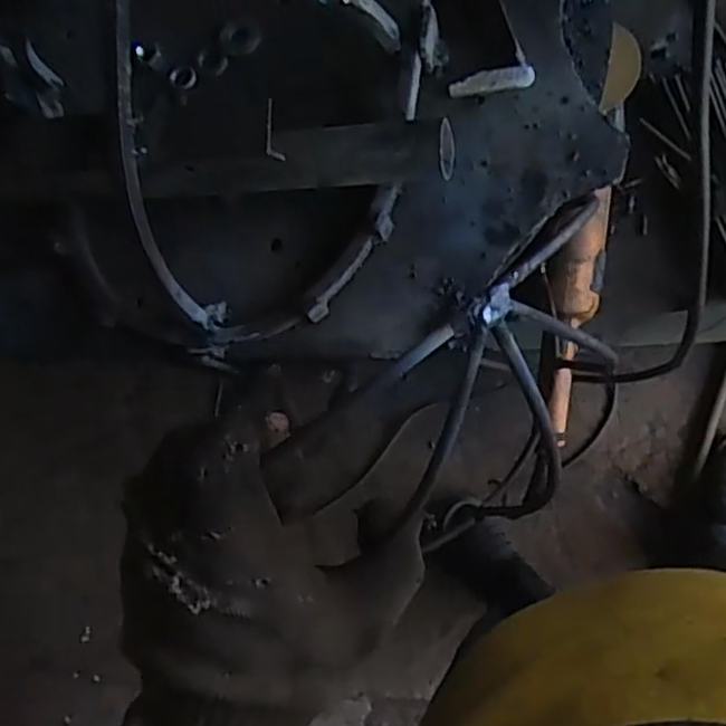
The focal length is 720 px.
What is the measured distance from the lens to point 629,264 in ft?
2.363

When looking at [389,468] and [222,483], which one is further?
[389,468]

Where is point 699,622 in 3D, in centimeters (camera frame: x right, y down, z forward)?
(12.2, 9.4, 25.9)

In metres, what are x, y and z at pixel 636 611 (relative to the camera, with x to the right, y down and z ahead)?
(0.105, 0.096, 0.276)

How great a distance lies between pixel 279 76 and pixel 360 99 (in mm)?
53

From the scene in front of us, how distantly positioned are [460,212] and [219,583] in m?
0.250

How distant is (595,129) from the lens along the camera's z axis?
39.0 centimetres

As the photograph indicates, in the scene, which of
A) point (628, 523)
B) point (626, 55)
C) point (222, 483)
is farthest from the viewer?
point (628, 523)

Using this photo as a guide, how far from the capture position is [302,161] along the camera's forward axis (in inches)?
15.89

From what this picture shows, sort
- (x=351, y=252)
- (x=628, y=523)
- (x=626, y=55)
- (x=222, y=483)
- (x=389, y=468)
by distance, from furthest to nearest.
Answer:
(x=389, y=468) > (x=628, y=523) > (x=626, y=55) > (x=351, y=252) > (x=222, y=483)

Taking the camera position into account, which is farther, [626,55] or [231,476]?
[626,55]

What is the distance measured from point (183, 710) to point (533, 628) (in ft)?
0.455

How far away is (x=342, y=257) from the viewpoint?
0.414 meters

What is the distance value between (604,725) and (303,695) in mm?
106

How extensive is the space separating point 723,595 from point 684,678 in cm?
6.2

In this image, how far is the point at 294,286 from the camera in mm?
427

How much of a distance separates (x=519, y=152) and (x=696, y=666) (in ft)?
0.903

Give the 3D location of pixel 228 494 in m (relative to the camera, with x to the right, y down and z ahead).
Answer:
(-0.045, 0.044, 0.240)

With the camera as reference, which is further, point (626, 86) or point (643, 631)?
point (626, 86)

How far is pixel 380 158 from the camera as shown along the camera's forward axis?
1.263ft

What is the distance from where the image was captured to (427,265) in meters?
0.409

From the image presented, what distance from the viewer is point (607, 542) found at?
1.154 meters

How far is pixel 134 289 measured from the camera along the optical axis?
46.4cm
